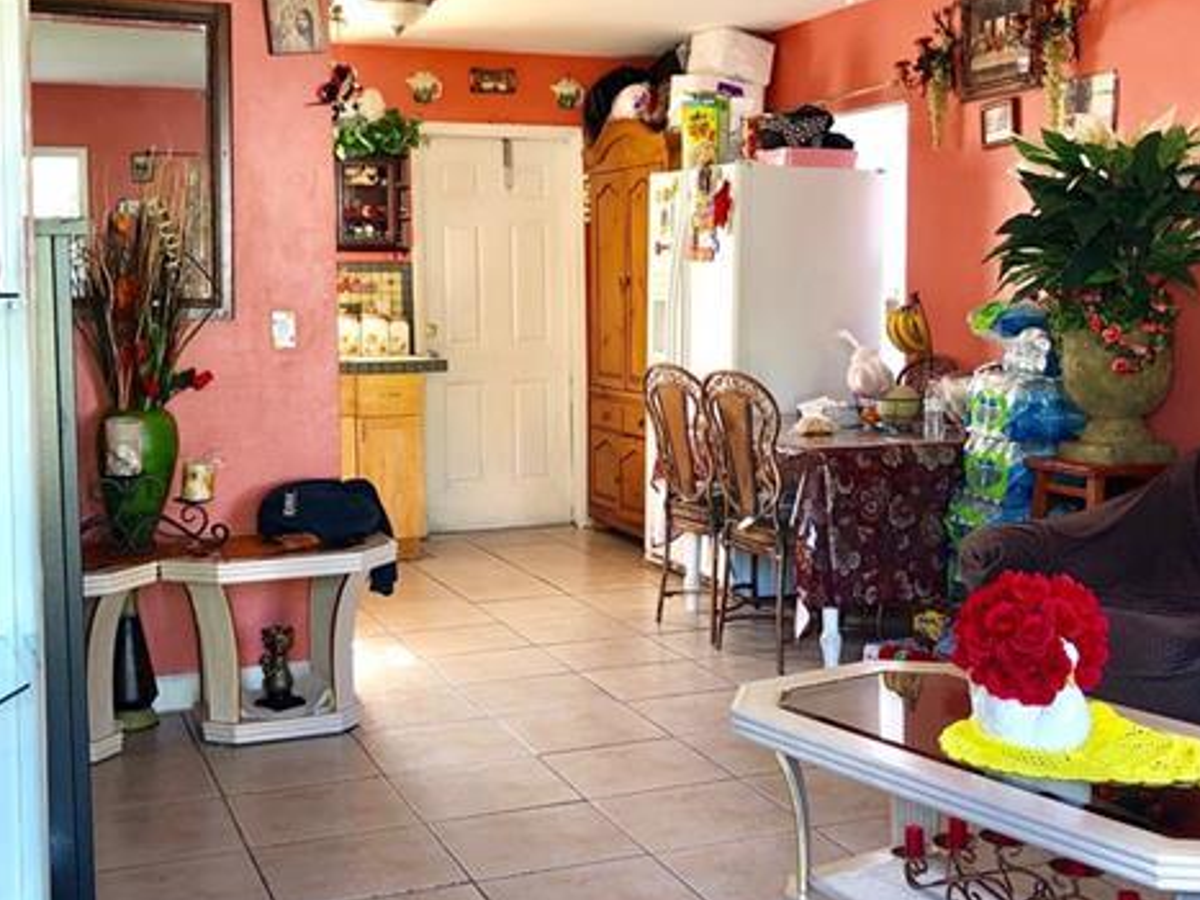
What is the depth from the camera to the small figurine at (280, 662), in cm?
446.5
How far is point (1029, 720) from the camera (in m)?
2.580
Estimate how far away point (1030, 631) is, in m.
2.514
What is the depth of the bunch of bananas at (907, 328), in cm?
576.2
